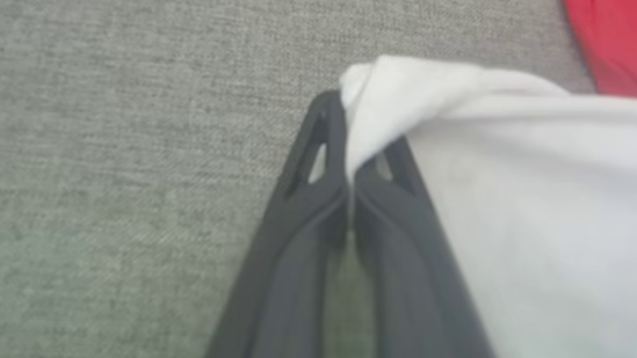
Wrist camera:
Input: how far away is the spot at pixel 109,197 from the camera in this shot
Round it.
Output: 0.12 m
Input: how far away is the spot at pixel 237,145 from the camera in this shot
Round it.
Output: 0.13 m
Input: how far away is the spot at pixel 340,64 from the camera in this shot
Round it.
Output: 0.14 m
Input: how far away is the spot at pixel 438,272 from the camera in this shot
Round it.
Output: 0.07 m
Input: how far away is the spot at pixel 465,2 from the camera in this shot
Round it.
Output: 0.16 m
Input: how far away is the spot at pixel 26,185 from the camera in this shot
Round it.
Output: 0.12 m
